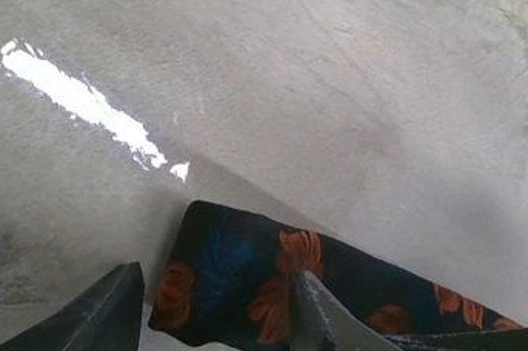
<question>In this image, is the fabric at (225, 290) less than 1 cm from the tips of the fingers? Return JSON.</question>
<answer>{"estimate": false}</answer>
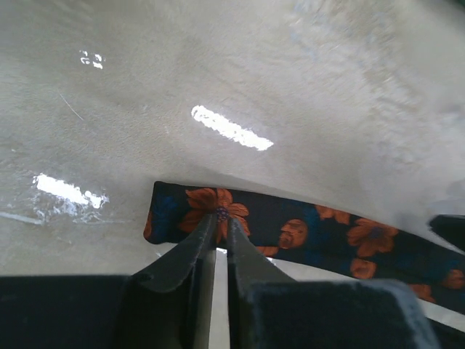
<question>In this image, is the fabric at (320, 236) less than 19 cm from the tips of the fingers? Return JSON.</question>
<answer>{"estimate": true}</answer>
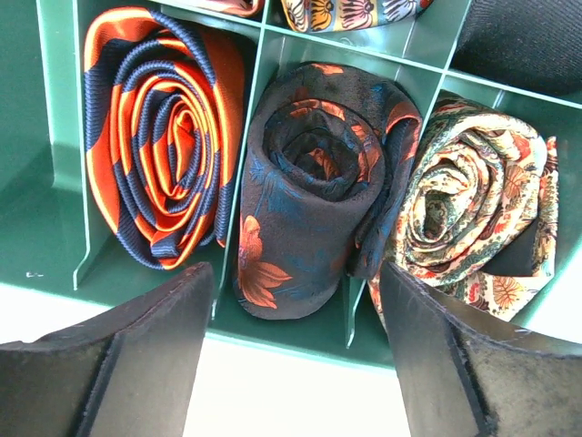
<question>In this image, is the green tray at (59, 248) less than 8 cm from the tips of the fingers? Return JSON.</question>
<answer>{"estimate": false}</answer>
